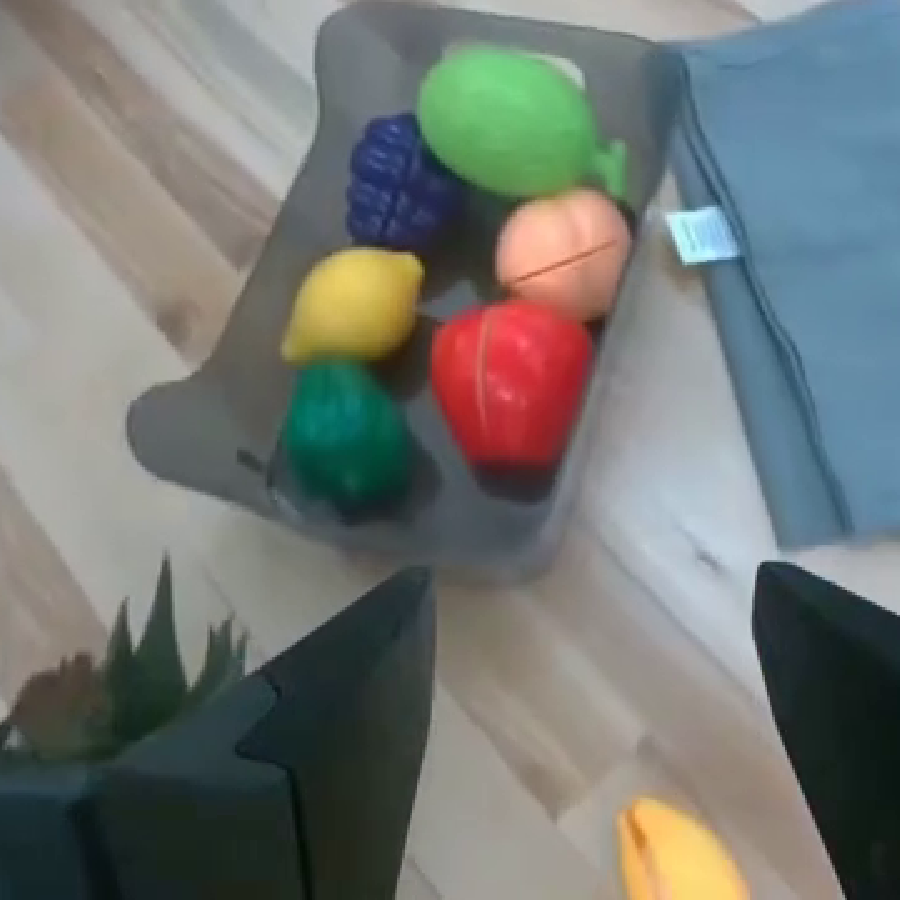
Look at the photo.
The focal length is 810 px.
If the yellow lemon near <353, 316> were knocked directly away from the red tomato near <513, 351>, would it slide toward the left or right edge of the picture?
Options: left | right
left

From the camera's view, which way, left or right, would the yellow lemon need to slide to meet the gripper?
Options: right | left
right

Seen from behind a backlit sign showing this photo, does the red tomato near <513, 351> appear to the right or left of the dark-green pepper near <348, 441>?
Options: left | right
left

